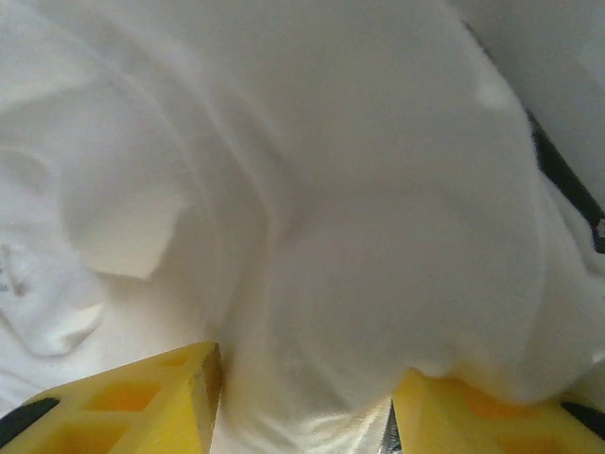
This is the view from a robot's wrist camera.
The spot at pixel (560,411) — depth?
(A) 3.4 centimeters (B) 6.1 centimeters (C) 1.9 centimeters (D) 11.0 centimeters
B
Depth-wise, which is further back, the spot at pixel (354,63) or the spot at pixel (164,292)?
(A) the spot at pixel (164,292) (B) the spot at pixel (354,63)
A
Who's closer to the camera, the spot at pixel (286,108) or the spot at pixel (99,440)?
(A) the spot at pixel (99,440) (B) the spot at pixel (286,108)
A
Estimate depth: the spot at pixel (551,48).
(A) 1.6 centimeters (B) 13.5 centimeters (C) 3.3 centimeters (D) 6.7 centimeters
D
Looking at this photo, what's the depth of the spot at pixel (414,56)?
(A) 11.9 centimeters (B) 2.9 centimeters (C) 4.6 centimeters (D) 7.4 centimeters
D
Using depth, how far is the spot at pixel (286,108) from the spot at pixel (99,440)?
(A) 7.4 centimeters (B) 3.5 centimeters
A
